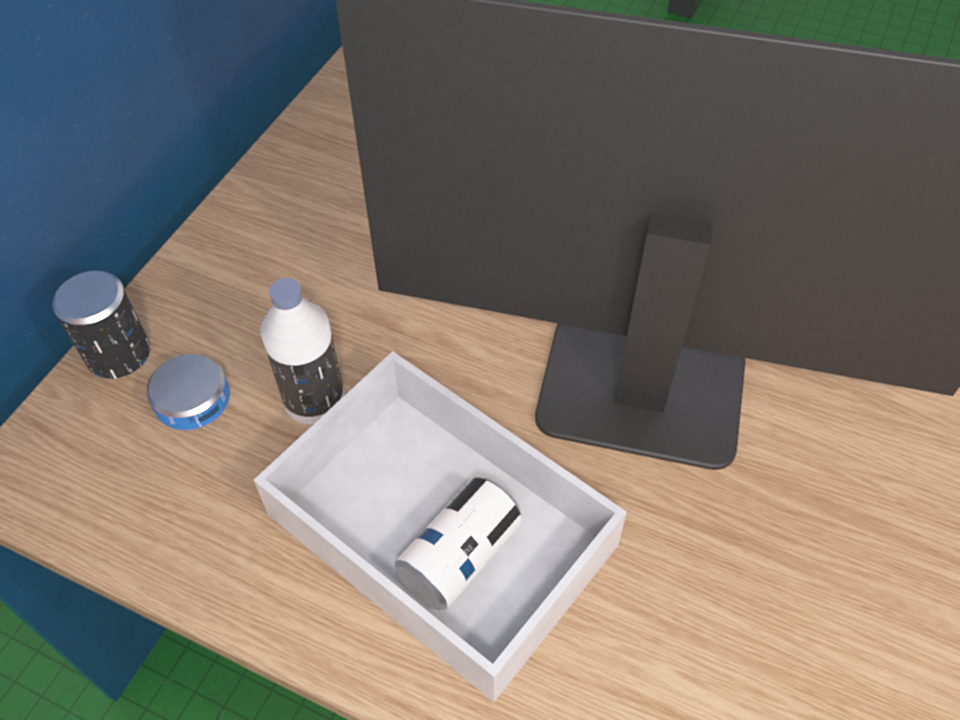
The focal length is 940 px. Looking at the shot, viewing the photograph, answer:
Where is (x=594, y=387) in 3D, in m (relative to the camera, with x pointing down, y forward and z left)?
(0.031, 1.055, -0.128)

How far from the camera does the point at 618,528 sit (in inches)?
35.61

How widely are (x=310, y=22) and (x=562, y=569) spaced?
941mm

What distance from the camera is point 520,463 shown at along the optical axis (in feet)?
3.150

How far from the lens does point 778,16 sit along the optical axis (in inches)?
107.83

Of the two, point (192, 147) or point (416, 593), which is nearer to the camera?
point (416, 593)

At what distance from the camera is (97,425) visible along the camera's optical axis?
1.042m

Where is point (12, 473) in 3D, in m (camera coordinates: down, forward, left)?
(0.121, 1.008, 0.500)

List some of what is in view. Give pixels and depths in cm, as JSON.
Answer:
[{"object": "can", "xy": [188, 391], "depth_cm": 102.6}]

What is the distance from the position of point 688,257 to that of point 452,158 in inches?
8.96

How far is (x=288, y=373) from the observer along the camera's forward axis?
0.963m

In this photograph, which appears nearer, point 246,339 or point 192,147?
point 246,339

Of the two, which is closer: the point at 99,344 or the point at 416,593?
the point at 416,593

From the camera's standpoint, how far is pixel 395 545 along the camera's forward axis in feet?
3.126

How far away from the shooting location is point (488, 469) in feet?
3.290

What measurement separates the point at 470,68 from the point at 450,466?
42.7 centimetres

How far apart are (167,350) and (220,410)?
0.121m

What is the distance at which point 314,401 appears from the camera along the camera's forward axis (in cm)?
100.6
